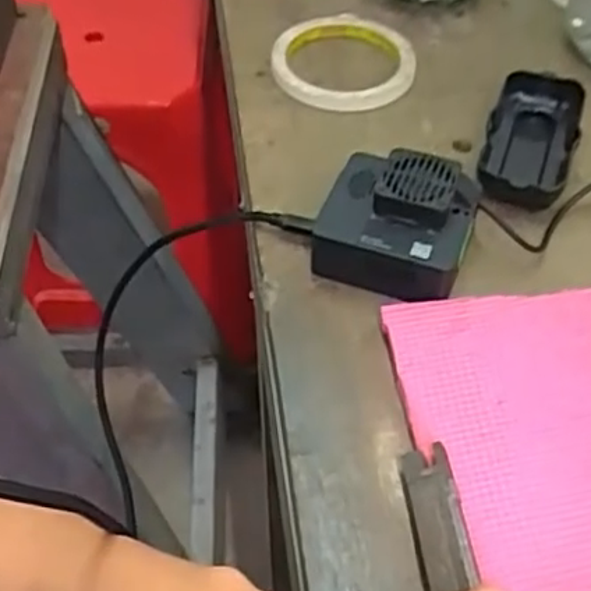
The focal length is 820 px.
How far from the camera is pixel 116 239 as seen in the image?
84.4cm

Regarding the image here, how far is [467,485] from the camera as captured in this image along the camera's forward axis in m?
0.364

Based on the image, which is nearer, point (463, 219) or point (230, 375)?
point (463, 219)

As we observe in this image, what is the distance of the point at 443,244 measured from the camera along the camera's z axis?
1.396 ft

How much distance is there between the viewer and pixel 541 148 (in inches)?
21.34

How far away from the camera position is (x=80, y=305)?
1151 mm

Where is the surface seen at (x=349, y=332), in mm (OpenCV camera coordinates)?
(28, 19, 429)

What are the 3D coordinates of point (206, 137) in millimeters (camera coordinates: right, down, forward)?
(-117, -210, 1108)

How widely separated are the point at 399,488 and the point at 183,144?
0.834 meters

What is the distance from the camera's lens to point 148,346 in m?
1.056

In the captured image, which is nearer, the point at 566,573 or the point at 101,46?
the point at 566,573

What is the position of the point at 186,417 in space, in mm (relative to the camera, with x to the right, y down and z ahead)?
(-158, 176, 1184)

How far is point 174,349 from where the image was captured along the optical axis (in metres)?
1.052

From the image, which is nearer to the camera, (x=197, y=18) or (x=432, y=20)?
(x=432, y=20)

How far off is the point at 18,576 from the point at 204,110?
2.681 ft

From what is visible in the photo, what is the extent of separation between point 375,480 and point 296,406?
0.054m

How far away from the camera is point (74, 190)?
80.1cm

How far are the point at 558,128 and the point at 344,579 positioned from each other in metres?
0.319

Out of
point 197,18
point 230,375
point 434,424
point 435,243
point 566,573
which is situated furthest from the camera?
point 230,375

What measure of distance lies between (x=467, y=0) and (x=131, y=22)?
57.8 centimetres

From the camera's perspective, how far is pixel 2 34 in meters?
0.709

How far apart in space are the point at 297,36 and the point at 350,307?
22.9cm

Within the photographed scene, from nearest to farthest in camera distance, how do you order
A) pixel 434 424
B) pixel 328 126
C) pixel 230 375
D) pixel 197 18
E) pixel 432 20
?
pixel 434 424 < pixel 328 126 < pixel 432 20 < pixel 197 18 < pixel 230 375
